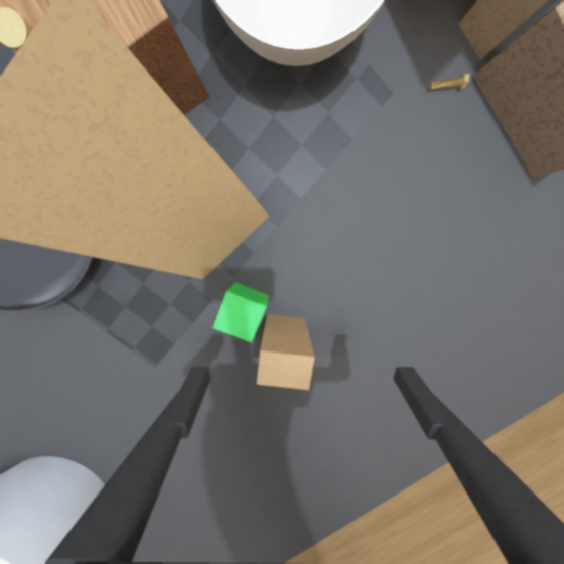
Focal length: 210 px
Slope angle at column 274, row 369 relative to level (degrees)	0°
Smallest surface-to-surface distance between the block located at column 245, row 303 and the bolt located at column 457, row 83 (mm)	212 mm
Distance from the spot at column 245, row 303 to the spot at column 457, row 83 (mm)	238 mm
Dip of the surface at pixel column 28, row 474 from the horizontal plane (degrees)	75°
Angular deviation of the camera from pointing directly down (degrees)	13°
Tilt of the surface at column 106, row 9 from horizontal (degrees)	0°
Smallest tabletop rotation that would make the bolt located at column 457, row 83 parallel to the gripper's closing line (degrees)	7°
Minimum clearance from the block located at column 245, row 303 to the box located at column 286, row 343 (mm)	6 mm
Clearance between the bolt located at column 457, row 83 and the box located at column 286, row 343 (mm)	213 mm
